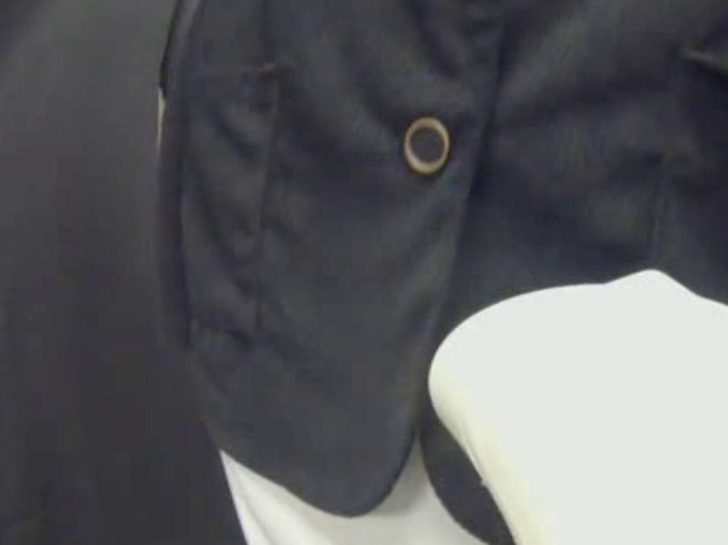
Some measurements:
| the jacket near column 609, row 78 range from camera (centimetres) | 17.6 |
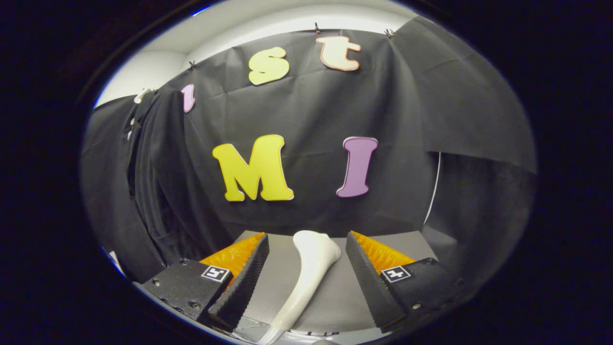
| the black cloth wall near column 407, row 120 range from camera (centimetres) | 49.5 |
